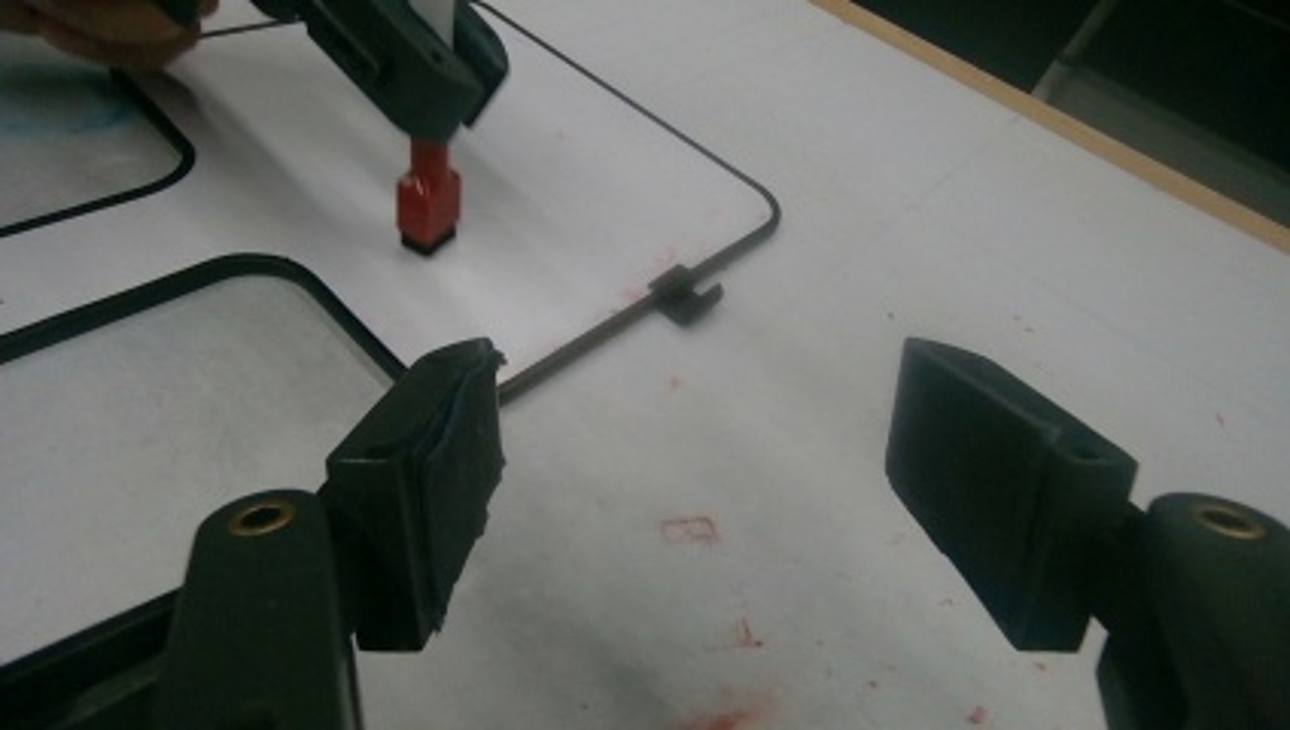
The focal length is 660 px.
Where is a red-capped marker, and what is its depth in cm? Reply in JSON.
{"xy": [433, 180], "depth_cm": 17.8}
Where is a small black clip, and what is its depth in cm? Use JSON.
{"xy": [683, 305], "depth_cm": 21.2}
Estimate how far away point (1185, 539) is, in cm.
6.1
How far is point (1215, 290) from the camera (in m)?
0.296
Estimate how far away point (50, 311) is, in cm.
16.2
